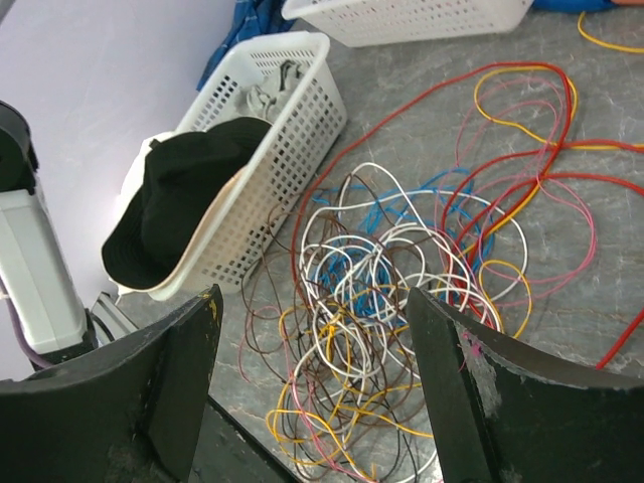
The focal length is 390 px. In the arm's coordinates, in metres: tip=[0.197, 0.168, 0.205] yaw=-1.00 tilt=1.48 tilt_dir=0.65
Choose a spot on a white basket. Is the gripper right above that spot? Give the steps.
White basket: at (356, 22)
Where the gripper would land: (487, 389)
Error right in the picture ~ -0.033 m
Error up in the picture ~ 0.421 m
Picture right, in the arm's axes = (cos(yaw), sin(yaw)) = (cos(-1.00), sin(-1.00)) = (0.540, -0.841)
Picture up, in the arm's axes = (-sin(yaw), cos(yaw)) = (0.841, 0.540)
Move = error right * picture right + error up * picture up = -0.033 * (0.540, -0.841) + 0.421 * (0.841, 0.540) = (0.336, 0.255) m
Target = tip + move = (0.197, 0.168) + (0.336, 0.255) = (0.533, 0.423) m
Distance to move = sqrt(0.336**2 + 0.255**2) = 0.422 m
Lined up (within 0.02 m)? 0.422 >= 0.02, so no
